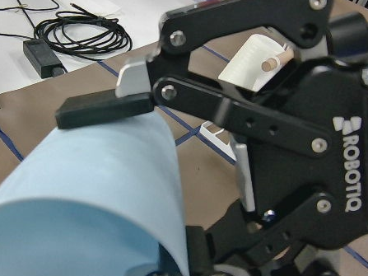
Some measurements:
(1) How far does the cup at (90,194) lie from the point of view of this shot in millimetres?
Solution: 118
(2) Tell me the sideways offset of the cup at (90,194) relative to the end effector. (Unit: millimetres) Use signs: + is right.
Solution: -33
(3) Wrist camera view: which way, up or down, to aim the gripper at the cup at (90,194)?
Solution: up
